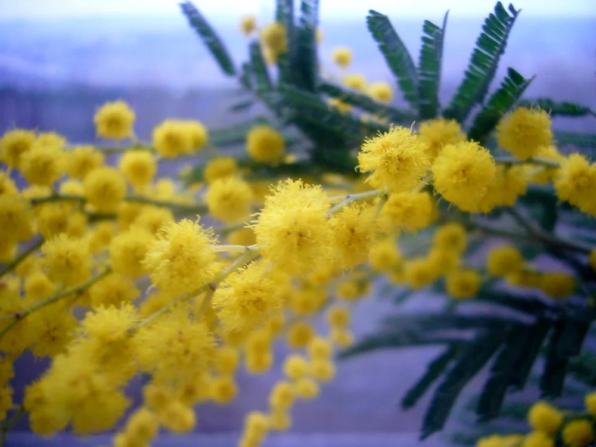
**Guess how far the green frond near x=431, y=69 is from the lens. Report lengths in inches. Round it. Spell it out.**
four inches

**camera to the small round flower ball near x=394, y=160 distance pls
Report lengths in inches. Round it. Spell it out.**
three inches

**Give the 3D distance separating the small round flower ball near x=394, y=160 and the green frond near x=431, y=69. Report lengths in inches. Round it. Spell it out.**
one inch

**How far is the surface at x=297, y=244 from the surface at x=349, y=149 (inches)? Round it. Spell it out.**
two inches

**Who's farther from the camera here, the surface at x=349, y=149 or the green leaflet near x=395, y=55?**
the surface at x=349, y=149

